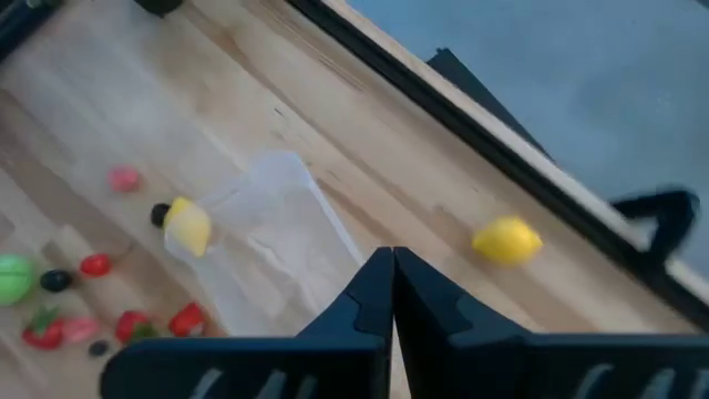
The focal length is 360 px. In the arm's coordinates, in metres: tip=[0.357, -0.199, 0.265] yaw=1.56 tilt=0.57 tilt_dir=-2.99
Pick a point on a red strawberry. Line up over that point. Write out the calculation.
Red strawberry: at (42, 336)
Where the gripper would land: (397, 269)
Offset right in the image ≈ -0.360 m
Offset up in the image ≈ -0.068 m
Image right, in the arm's axes = (cos(yaw), sin(yaw)) = (cos(1.56), sin(1.56)) = (0.011, 1.000)
Image up, in the arm's axes = (-sin(yaw), cos(yaw)) = (-1.000, 0.011)
Move = offset right × image right + offset up × image up = -0.360 × (0.011, 1.000) + (-0.068) × (-1.000, 0.011) = (0.064, -0.361) m
New position = tip + move = (0.357, -0.199) + (0.064, -0.361) = (0.421, -0.560) m
Length of the move = √(0.064² + (-0.361)²) = 0.367 m
Lined up before the move (within 0.02 m)? 0.367 ≥ 0.02, so no
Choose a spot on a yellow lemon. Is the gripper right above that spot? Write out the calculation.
Yellow lemon: at (507, 243)
Where the gripper would land: (397, 269)
Offset right in the image ≈ 0.106 m
Offset up in the image ≈ 0.025 m
Image right, in the arm's axes = (cos(yaw), sin(yaw)) = (cos(1.56), sin(1.56)) = (0.011, 1.000)
Image up, in the arm's axes = (-sin(yaw), cos(yaw)) = (-1.000, 0.011)
Move = offset right × image right + offset up × image up = 0.106 × (0.011, 1.000) + 0.025 × (-1.000, 0.011) = (-0.024, 0.106) m
New position = tip + move = (0.357, -0.199) + (-0.024, 0.106) = (0.333, -0.093) m
Length of the move = √((-0.024)² + 0.106²) = 0.109 m
Lined up (within 0.02 m)? 0.109 ≥ 0.02, so no
